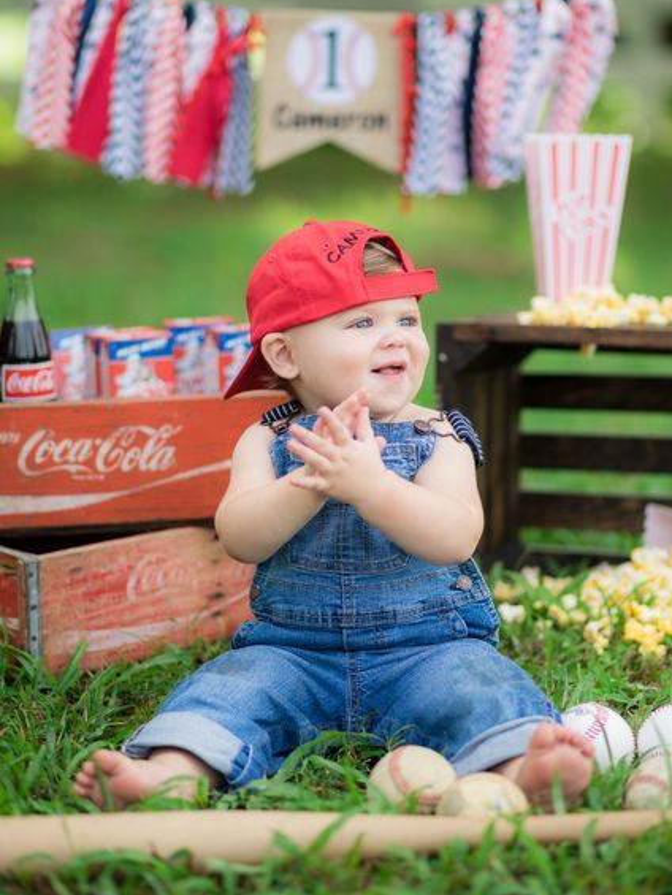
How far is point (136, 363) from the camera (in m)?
3.662
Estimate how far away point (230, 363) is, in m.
3.678
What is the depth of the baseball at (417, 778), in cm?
257.0
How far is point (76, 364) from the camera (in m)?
3.689
